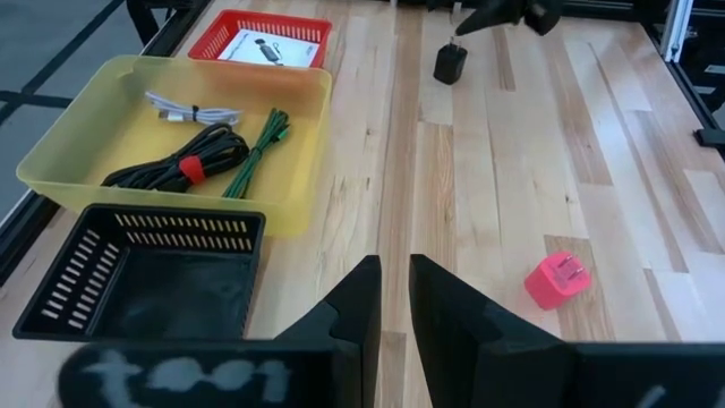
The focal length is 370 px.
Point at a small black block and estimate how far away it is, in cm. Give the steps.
Position in the image: (451, 62)
Opposite edges: (436, 59), (462, 67)
Apparent size = √((462 − 436)² + (67 − 59)²) = 27 px
True size ≈ 3.6 cm
Distance from the camera = focal length × true size ÷ apparent size = 370 × 3.6 ÷ 27 = 49.3 cm
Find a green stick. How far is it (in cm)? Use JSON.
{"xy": [255, 152], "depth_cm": 39.3}
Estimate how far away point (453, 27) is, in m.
0.584
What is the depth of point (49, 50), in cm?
194.9
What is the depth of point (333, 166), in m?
0.412
